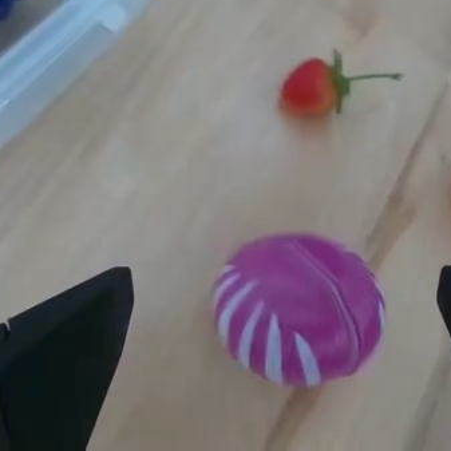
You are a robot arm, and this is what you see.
(1) Ignoring the half of the frame that the small strawberry @ (312, 86) is in, which half remains to look at, left or right? Format: JSON
Solution: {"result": "left"}
(2) If someone blew on the small strawberry @ (312, 86) from the side facing the middle of the photo, which way would it drift in the image, left or right? Format: JSON
Solution: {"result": "right"}
